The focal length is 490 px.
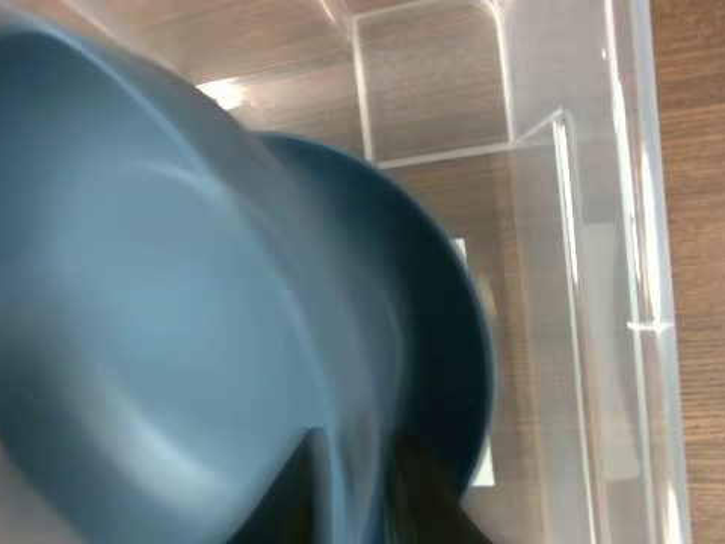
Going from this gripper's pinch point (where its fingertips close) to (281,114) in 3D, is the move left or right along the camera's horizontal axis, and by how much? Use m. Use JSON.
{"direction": "left", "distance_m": 0.043}

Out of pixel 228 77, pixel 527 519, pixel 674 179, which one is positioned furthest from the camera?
pixel 228 77

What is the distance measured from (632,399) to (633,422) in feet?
0.036

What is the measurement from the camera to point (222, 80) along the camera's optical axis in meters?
0.266

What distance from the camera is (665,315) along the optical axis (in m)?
0.226

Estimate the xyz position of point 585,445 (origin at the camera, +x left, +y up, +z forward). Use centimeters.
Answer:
(-10.9, -8.4, 23.7)

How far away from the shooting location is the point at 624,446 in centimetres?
23.3

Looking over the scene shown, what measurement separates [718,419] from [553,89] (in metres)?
0.171

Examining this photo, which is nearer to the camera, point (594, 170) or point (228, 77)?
point (594, 170)

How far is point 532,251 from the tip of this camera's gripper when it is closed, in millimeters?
170

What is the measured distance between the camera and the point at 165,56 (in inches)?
10.75

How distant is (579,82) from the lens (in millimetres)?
227

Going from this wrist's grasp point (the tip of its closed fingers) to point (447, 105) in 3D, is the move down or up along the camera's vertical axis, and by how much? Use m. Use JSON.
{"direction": "up", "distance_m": 0.117}

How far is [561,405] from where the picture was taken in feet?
0.782

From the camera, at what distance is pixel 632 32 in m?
0.222

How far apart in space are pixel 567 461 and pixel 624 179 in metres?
0.139

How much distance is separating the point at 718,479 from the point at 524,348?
106mm

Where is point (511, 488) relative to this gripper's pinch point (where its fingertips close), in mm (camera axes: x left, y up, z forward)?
(-74, -75, 150)

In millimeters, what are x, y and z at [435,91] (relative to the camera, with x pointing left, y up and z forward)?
(-36, 90, 242)

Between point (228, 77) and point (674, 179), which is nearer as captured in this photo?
point (674, 179)

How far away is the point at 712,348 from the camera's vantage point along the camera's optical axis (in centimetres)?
22.2

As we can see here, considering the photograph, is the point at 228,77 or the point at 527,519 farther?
the point at 228,77

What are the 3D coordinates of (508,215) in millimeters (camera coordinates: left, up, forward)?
(-71, 28, 239)

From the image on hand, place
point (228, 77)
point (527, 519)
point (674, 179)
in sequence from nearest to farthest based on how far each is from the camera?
point (674, 179)
point (527, 519)
point (228, 77)

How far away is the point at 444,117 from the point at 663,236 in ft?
0.384

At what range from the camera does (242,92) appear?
26.4 centimetres

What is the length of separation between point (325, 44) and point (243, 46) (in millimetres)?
45
